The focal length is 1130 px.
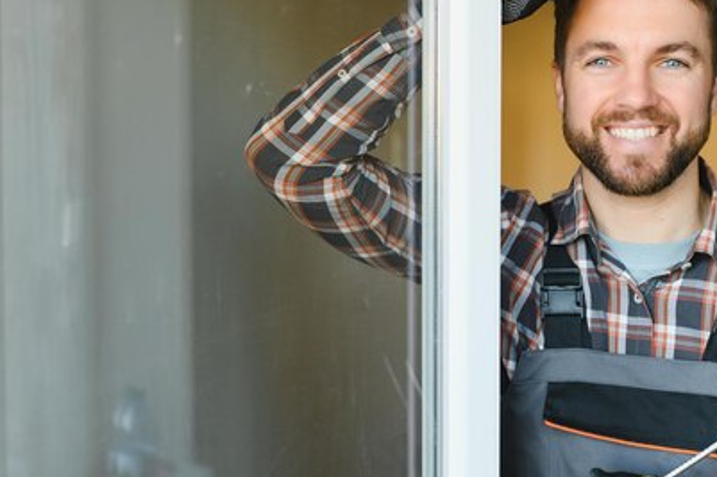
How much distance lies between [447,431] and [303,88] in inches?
15.5

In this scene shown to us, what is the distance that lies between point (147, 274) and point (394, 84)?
298mm

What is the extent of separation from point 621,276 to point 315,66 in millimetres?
500

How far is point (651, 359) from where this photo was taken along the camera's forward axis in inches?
50.7

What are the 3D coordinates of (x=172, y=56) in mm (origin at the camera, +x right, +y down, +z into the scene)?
(-176, -173, 1082)

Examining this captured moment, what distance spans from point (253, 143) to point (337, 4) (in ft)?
0.58

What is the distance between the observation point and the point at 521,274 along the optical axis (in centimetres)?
139

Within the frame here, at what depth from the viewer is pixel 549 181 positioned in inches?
133

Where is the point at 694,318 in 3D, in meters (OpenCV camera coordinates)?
(0.41, 0.10, 1.34)

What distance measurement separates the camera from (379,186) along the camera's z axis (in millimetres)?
1154

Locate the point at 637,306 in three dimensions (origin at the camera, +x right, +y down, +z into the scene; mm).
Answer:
(340, 83, 1358)

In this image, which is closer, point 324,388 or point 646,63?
point 324,388

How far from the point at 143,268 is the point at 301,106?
239 mm

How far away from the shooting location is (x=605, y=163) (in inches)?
54.7

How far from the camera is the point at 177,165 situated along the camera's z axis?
1089mm

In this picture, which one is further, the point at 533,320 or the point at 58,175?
the point at 533,320

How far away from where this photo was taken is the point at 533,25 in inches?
129

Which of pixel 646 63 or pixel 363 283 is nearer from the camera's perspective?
pixel 363 283

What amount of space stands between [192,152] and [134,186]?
2.5 inches

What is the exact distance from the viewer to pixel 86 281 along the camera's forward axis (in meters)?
1.09

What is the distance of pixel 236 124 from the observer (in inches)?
44.1
